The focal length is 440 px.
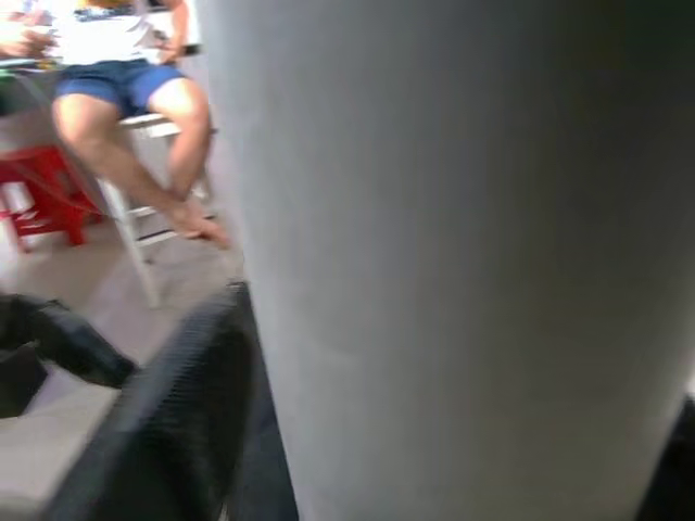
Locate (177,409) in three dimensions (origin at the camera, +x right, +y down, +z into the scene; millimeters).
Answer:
(-24, 21, 61)

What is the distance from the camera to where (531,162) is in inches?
1.77

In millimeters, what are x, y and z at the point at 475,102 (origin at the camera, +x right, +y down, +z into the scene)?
(13, -15, 44)

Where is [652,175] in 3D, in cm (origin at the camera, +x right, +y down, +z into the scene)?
(3.2, -0.9, 4.6)

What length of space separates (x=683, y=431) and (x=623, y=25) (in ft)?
0.182

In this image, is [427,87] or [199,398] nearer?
[427,87]

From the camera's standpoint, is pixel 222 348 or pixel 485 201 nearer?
pixel 485 201

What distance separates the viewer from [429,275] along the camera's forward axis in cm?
5.1

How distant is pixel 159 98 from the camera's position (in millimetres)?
1123

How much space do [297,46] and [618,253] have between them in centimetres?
4.1

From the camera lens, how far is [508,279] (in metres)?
0.049

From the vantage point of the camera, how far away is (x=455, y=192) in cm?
4.7

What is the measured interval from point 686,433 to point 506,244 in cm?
4.3

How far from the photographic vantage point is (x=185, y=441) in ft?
0.203

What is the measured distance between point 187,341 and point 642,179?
0.065 meters

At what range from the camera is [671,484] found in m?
0.063

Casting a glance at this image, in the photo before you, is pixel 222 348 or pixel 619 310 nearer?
pixel 619 310

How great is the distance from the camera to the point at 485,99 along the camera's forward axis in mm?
44

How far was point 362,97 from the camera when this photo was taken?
0.150 ft
